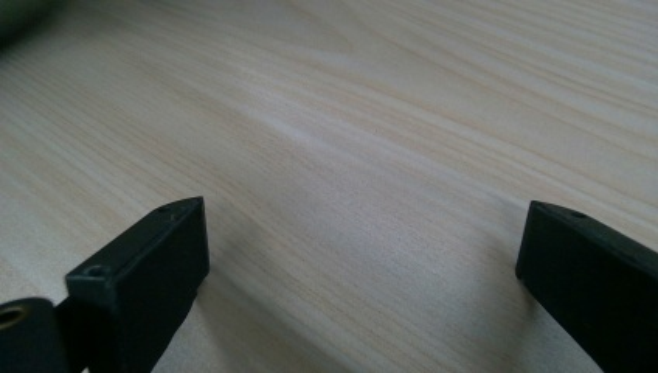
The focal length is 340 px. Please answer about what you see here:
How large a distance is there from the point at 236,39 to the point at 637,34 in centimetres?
17.3

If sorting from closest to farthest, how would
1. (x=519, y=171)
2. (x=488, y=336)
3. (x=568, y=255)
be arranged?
1. (x=568, y=255)
2. (x=488, y=336)
3. (x=519, y=171)

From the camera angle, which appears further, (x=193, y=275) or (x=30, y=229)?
(x=30, y=229)

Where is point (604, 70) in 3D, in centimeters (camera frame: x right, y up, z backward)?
(11.2, 4.7, -13.6)

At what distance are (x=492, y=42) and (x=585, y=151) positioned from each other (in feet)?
0.20

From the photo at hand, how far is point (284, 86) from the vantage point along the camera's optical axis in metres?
0.13

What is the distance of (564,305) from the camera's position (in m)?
0.07

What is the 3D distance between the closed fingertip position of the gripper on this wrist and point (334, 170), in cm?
1.4

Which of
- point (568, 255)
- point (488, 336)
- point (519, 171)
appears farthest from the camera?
point (519, 171)

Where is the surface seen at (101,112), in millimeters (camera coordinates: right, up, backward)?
(-86, 28, -127)

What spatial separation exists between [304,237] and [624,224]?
10.1 centimetres

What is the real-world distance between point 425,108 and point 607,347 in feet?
0.29

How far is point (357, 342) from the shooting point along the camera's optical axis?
9.1 cm

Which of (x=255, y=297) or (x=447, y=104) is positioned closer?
(x=255, y=297)

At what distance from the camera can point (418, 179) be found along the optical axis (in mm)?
113

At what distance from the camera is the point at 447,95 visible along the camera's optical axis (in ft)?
0.43

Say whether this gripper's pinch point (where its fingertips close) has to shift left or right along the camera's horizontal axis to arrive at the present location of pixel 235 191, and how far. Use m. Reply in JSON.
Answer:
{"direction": "left", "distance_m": 0.040}

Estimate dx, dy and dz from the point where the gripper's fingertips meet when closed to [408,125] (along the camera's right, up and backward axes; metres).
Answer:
(0.021, 0.029, -0.012)

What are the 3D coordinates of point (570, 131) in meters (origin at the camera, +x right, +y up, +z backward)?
(0.088, 0.020, -0.122)

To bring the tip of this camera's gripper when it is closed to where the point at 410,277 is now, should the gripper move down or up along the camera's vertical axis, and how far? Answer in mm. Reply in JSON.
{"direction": "down", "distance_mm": 20}

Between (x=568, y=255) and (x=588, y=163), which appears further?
(x=588, y=163)

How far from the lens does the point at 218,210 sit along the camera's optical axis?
0.11 meters

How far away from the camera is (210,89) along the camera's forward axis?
0.13 metres

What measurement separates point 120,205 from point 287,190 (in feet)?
0.18

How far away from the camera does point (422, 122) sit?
0.12m

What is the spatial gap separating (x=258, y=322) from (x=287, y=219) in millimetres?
31

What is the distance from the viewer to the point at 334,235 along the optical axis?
105 mm
